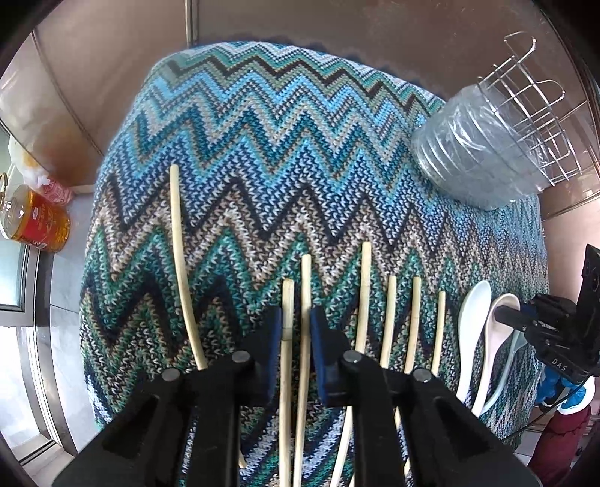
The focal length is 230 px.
1. What's the distance to the spot at (284, 351) from the camera position? No need to be exact.
roughly 12cm
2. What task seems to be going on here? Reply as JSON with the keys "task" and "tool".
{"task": "picking up or sorting sticks and spoons on a table", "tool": "black two-jawed gripper"}
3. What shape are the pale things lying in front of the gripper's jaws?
They are long, thin and straight or slightly curved, like sticks.
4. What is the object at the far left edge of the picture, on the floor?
It is a clear bottle of amber-coloured liquid with a red and yellow label.
5. Find the depth of the zigzag knitted cloth at (263, 169). No need to be exact.
roughly 14cm
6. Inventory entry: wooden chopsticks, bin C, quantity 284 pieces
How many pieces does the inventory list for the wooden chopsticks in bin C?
284 pieces
7. What's the distance to the spot at (159, 264) from the camera position? No need to be exact.
roughly 11cm
